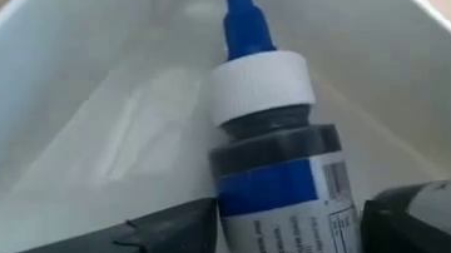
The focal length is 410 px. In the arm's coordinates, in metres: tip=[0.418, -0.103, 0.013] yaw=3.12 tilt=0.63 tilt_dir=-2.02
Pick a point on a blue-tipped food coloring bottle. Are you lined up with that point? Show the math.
Blue-tipped food coloring bottle: at (281, 214)
Spot straight below the gripper: (295, 214)
Gap right in the picture ≈ -0.010 m
Gap up in the picture ≈ 0.000 m
Picture right, in the arm's axes = (cos(yaw), sin(yaw)) = (cos(3.12), sin(3.12)) = (-1.000, 0.022)
Picture up, in the arm's axes = (-sin(yaw), cos(yaw)) = (-0.022, -1.000)
Move = gap right × picture right + gap up × picture up = -0.010 × (-1.000, 0.022) + 0.000 × (-0.022, -1.000) = (0.010, 0.000) m
Target = tip + move = (0.418, -0.103) + (0.010, 0.000) = (0.428, -0.103) m
Length of the move = √(0.010² + 0.000²) = 0.010 m
Lined up (within 0.02 m)? 0.010 < 0.02, so yes
